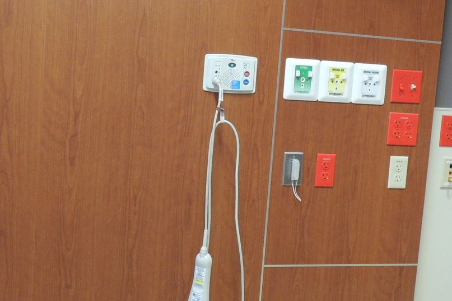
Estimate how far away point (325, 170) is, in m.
2.62
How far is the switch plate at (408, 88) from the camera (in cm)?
267.8
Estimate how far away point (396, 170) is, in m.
2.71
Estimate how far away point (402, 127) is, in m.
2.69
